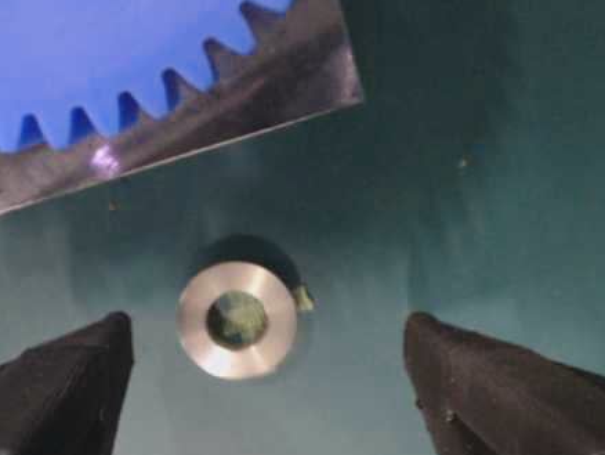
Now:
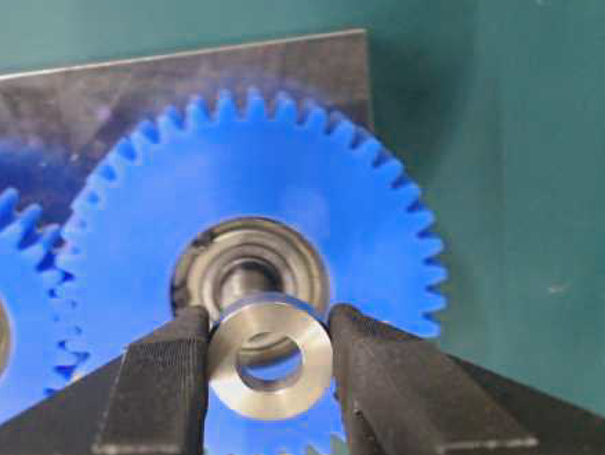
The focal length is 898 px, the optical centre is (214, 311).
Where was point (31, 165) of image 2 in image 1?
out of view
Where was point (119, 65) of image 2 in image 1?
out of view
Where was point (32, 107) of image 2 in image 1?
out of view
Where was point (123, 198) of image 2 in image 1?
out of view
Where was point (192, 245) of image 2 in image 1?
out of view
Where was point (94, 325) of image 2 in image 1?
out of view
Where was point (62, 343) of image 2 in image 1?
out of view
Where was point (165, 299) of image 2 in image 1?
out of view
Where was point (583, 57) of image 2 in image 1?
out of view
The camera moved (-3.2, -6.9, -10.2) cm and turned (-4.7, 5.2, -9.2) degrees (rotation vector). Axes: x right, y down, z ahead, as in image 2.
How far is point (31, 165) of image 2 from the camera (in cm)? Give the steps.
Same point in image 1: out of view, so can't triangulate
Estimated depth ≈ 22.6 cm
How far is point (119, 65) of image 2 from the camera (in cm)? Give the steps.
Same point in image 1: out of view, so can't triangulate
Estimated depth ≈ 21.8 cm
